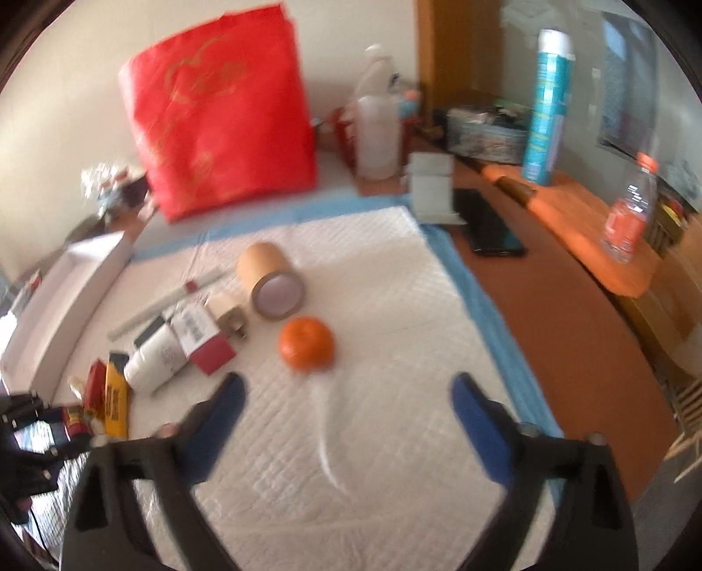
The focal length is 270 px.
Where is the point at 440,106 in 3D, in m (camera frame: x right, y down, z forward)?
(0.249, -0.518, 0.574)

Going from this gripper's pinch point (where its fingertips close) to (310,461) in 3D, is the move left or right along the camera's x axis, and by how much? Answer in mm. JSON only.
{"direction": "left", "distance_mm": 23}

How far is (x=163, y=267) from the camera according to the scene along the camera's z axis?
0.882 feet

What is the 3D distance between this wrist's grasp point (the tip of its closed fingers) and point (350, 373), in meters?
0.05

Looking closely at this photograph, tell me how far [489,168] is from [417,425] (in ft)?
1.48

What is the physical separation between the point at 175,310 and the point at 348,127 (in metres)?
0.36

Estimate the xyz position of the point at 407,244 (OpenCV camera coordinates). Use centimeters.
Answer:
(5.7, -5.0, 25.7)

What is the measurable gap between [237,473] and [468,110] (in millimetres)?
662

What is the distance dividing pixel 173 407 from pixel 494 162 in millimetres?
603

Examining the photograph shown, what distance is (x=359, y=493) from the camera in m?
0.12

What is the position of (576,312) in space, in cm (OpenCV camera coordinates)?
(21.5, 1.5, 18.9)

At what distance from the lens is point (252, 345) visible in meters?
0.19

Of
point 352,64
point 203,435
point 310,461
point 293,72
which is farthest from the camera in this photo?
point 352,64

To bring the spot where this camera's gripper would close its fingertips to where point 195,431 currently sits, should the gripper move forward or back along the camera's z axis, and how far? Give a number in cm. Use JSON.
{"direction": "back", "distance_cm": 6.5}

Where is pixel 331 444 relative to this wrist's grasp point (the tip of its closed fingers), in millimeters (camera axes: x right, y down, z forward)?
(-11, 50, 13)

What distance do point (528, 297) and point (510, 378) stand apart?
0.09m

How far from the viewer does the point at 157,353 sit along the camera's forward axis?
0.15m

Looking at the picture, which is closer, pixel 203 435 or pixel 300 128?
pixel 203 435

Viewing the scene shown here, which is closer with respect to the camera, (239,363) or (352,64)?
(239,363)

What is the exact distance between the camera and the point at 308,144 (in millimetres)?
332

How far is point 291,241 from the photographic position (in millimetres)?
273

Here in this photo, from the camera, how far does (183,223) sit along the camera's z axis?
1.100 ft

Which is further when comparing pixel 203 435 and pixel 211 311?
pixel 211 311

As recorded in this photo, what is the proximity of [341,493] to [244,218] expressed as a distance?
314 mm

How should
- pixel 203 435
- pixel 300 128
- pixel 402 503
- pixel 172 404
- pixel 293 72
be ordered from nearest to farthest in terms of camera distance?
pixel 203 435, pixel 402 503, pixel 172 404, pixel 293 72, pixel 300 128

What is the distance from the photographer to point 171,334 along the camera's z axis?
0.534ft

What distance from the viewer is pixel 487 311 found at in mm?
196
